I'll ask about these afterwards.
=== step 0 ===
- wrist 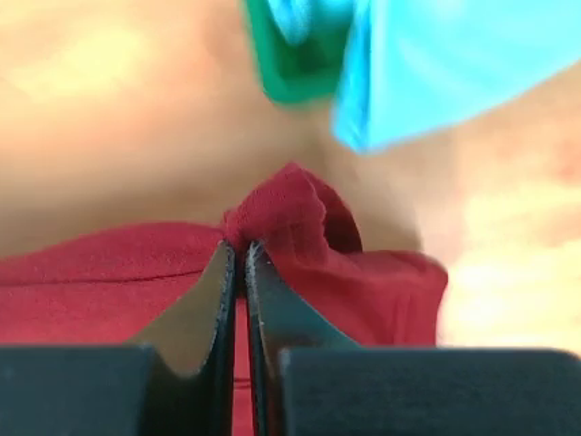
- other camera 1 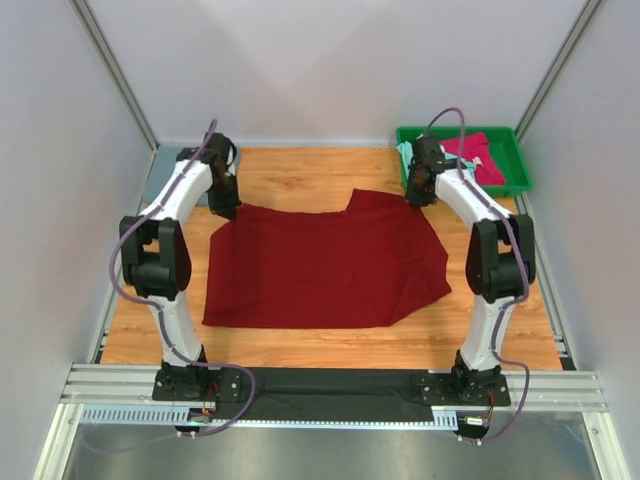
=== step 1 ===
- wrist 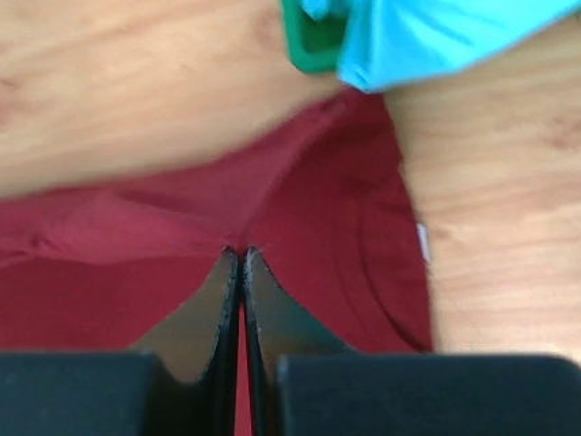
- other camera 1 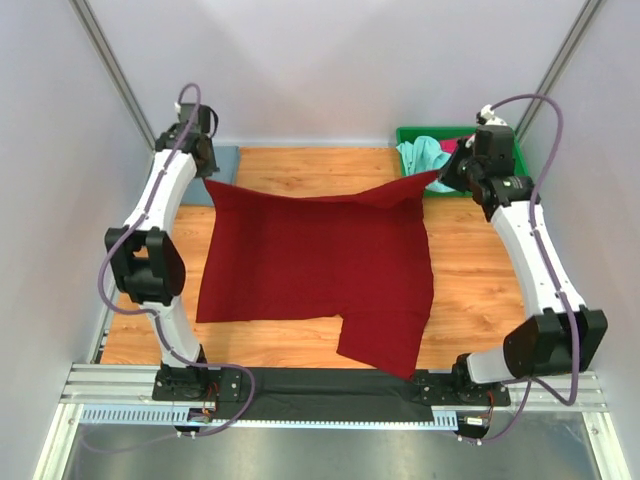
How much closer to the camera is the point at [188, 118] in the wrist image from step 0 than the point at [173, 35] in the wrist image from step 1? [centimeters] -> 7 centimeters
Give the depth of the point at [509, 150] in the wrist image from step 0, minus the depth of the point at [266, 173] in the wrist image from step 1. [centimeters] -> -6 centimeters
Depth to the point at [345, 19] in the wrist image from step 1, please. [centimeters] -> 39 centimeters
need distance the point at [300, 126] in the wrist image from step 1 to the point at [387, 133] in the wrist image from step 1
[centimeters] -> 7 centimeters
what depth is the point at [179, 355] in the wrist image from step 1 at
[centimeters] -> 8 centimeters
